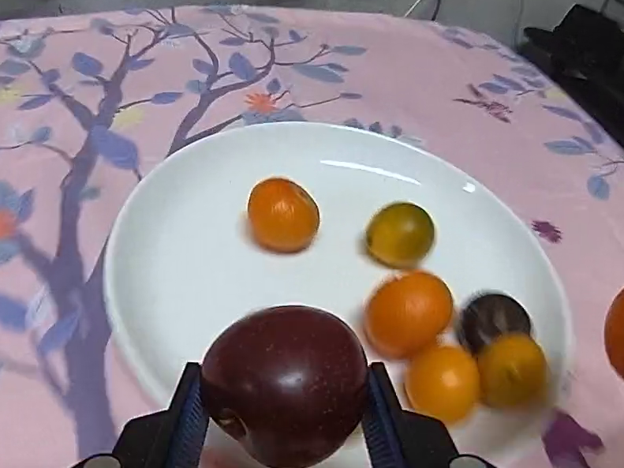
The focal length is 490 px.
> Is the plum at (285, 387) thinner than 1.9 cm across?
No
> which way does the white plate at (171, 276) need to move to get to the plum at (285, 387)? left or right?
Right
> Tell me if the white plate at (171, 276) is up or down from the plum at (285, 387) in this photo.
Up
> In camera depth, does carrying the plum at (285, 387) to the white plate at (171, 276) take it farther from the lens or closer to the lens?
Farther
